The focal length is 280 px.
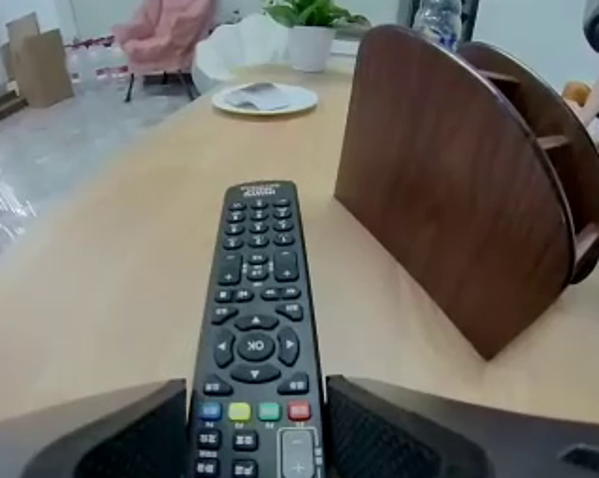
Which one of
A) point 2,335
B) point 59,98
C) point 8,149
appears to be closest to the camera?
point 2,335

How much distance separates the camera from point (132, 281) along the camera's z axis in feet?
0.49

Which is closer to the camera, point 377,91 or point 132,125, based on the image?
point 377,91

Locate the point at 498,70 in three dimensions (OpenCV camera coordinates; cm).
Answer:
(13.8, -11.2, 16.1)

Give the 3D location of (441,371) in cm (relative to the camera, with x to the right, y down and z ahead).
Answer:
(7.2, 6.5, 12.9)

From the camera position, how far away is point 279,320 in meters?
0.11

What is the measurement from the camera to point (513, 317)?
115 millimetres

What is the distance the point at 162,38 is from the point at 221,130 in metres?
1.94

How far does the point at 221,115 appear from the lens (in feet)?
1.13

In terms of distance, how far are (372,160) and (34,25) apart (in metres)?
3.80

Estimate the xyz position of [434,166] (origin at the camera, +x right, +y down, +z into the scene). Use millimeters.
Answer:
(67, -36, 135)

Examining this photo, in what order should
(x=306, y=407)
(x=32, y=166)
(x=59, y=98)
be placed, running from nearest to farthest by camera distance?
1. (x=306, y=407)
2. (x=32, y=166)
3. (x=59, y=98)

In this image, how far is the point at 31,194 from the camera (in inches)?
36.87

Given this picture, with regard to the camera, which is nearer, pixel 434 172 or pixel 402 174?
pixel 434 172

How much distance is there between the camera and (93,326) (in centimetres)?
12.5

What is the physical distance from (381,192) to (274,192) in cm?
7.1

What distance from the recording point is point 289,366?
0.318 ft

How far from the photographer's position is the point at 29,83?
181.8 centimetres

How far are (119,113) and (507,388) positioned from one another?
2.25 meters

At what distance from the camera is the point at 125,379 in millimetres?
109

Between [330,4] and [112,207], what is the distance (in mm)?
550

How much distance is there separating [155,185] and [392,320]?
21.0cm

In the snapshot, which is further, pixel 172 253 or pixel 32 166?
pixel 32 166
